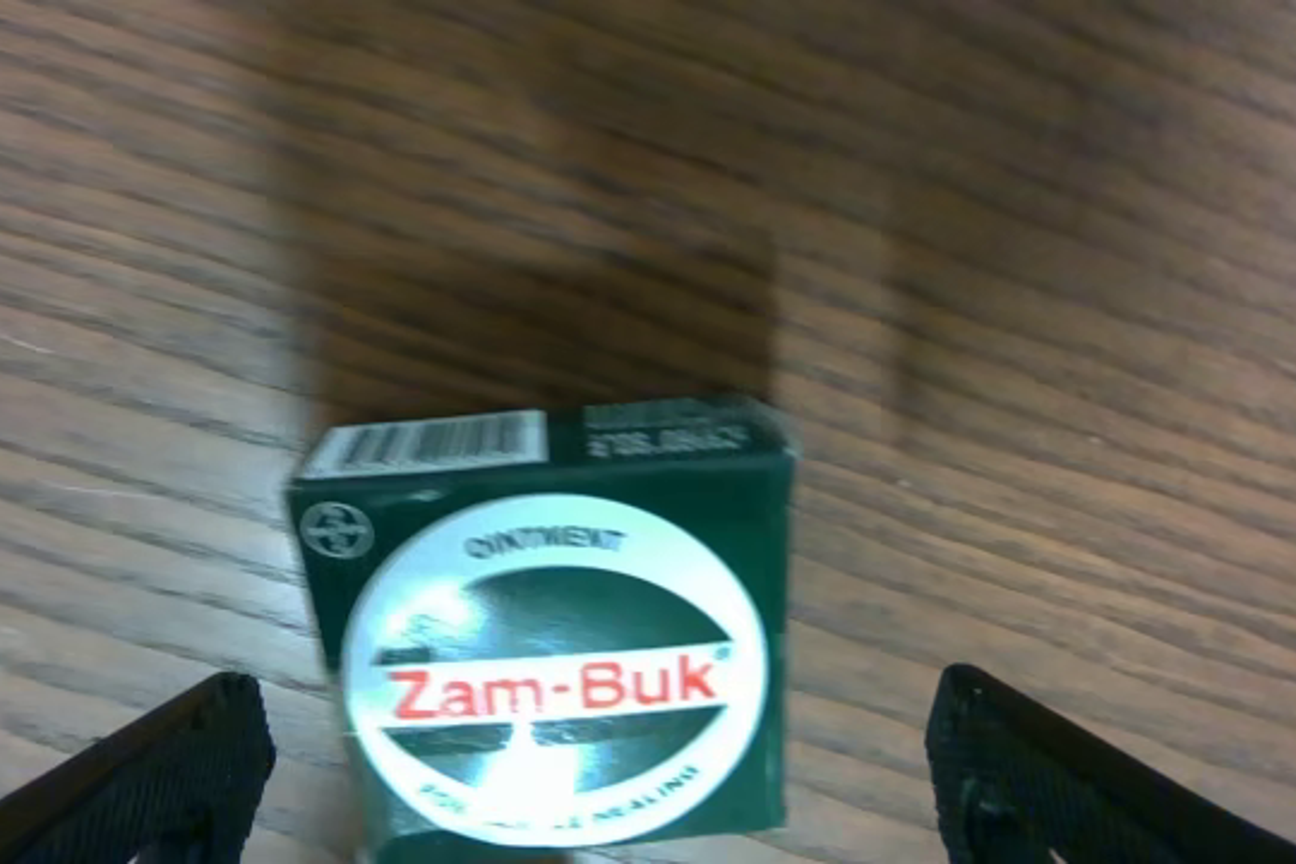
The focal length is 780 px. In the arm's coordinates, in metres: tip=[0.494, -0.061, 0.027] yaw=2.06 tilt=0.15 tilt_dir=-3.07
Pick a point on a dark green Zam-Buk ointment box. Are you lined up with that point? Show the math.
Dark green Zam-Buk ointment box: at (543, 550)
Spot straight below the gripper: (568, 674)
Gap right in the image: about -0.003 m
Gap up in the image: about 0.018 m
Image right, in the arm's axes = (cos(yaw), sin(yaw)) = (cos(2.06), sin(2.06)) = (-0.470, 0.883)
Image up, in the arm's axes = (-sin(yaw), cos(yaw)) = (-0.883, -0.470)
Move = gap right * image right + gap up * image up = -0.003 * (-0.470, 0.883) + 0.018 * (-0.883, -0.470) = (-0.014, -0.011) m
New position = tip + move = (0.494, -0.061) + (-0.014, -0.011) = (0.480, -0.072) m
Distance to move = sqrt((-0.014)^2 + (-0.011)^2) = 0.018 m
Lined up (within 0.02 m)? 0.018 < 0.02, so yes
